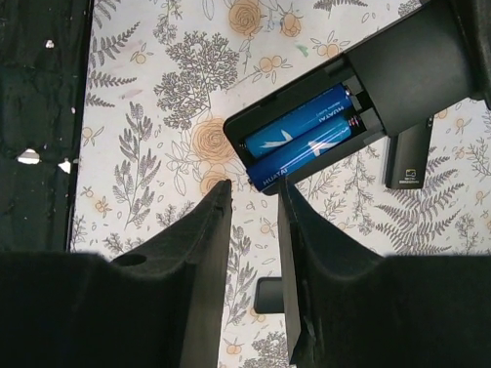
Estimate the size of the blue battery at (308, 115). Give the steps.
Actual size ≈ 4.2 cm
Endpoints: (249, 150), (347, 93)
Size in the image = sqrt((347 - 249)^2 + (150 - 93)^2) = 113 px
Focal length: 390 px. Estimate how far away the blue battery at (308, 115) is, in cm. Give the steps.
Depth = focal length * actual size / size in the image = 390 * 4.2 / 113 = 14.5 cm
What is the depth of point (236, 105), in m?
0.33
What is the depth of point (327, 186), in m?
0.36
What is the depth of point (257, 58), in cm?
32.2
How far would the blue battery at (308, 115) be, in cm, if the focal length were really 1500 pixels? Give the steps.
Depth = focal length * actual size / size in the image = 1500 * 4.2 / 113 = 55.8 cm
